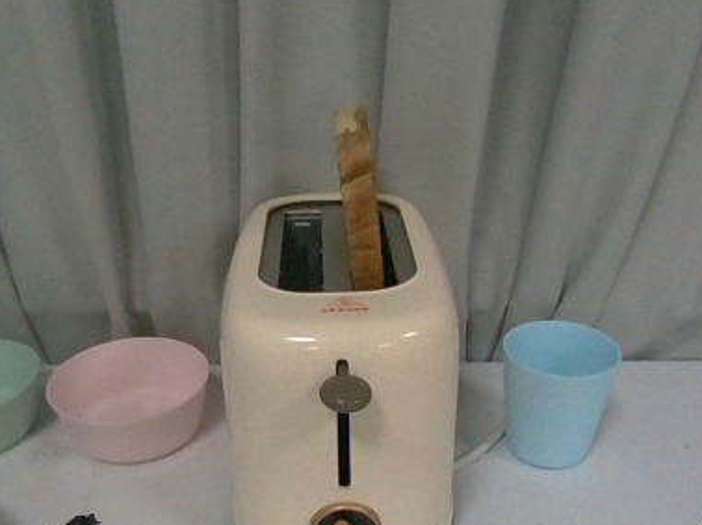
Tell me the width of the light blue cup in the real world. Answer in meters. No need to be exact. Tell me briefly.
I'd estimate 0.07 m.
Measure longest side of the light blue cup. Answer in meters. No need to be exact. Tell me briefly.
It's 0.10 m long.
